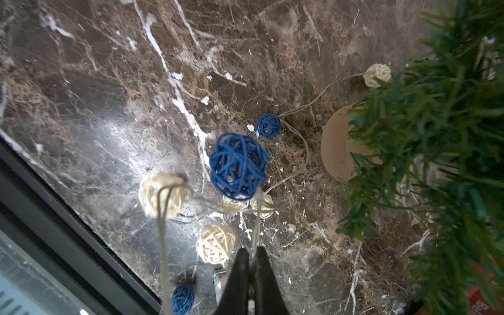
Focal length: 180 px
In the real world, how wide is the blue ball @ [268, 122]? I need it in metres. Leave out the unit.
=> 0.031
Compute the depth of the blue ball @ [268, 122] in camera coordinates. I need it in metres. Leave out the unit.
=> 0.225
